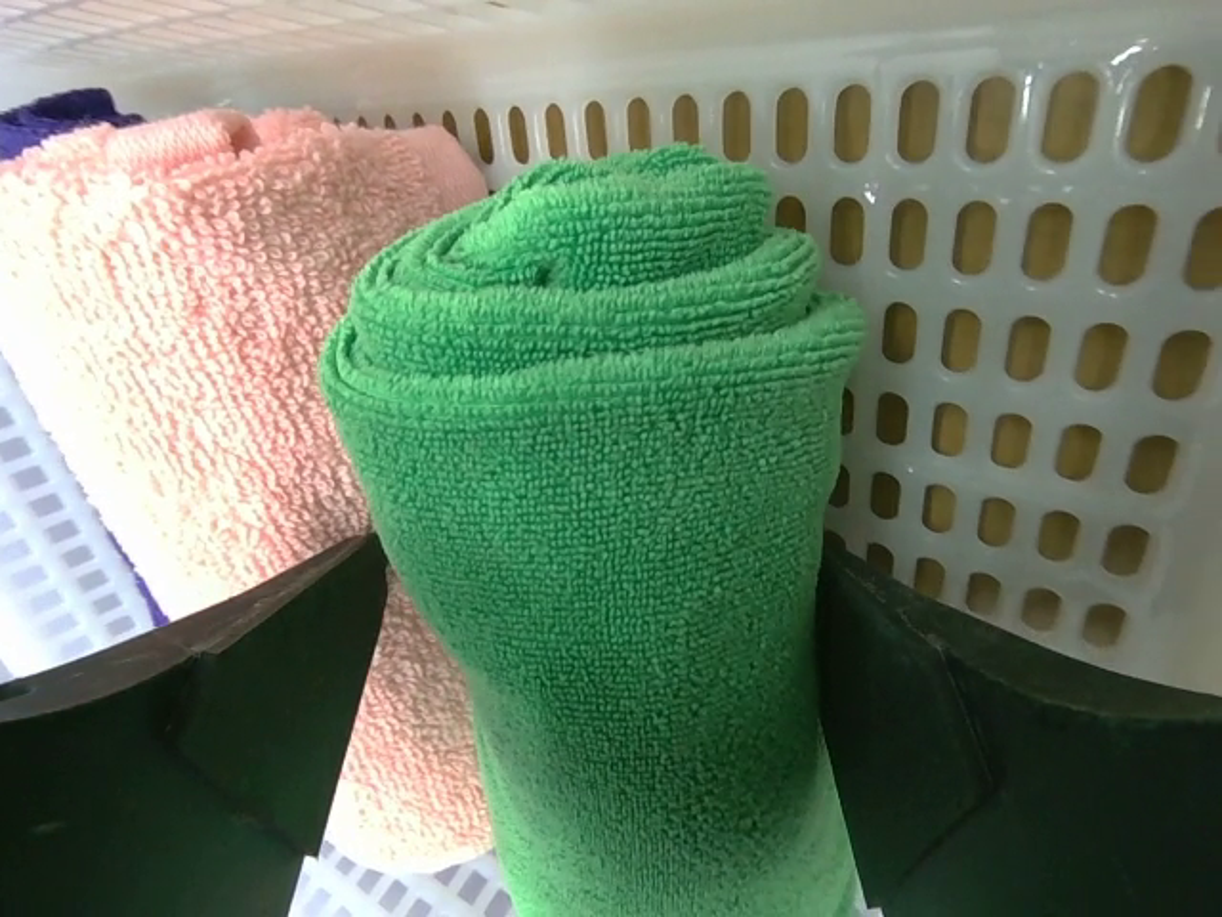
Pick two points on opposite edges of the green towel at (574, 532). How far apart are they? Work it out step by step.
Actual size ~ 6.5 cm
Edge pixels: (379, 532), (820, 532)
Apparent size = 820 - 379 = 441 px
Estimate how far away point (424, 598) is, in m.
0.112
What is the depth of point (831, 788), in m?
0.132
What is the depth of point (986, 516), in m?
0.131
